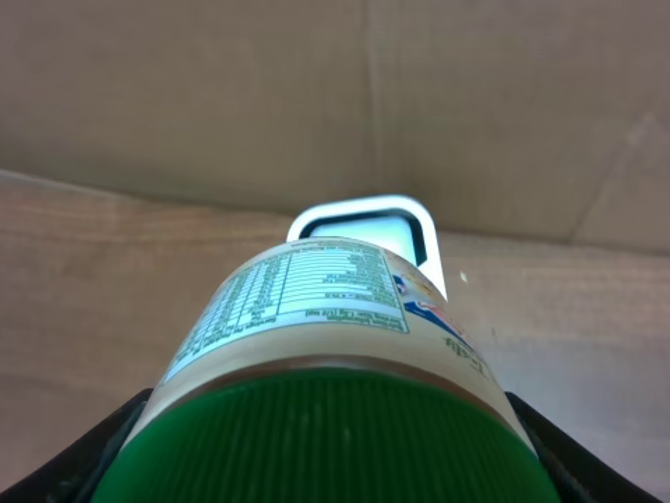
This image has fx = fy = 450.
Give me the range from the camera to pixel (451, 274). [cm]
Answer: 33.6 cm.
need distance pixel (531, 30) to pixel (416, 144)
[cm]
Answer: 9.7 cm.
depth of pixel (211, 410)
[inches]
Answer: 2.5 in.
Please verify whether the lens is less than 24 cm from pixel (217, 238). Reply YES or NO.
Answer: NO.
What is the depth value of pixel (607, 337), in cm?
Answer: 29.8 cm.
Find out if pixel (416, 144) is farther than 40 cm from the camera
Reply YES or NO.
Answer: NO.
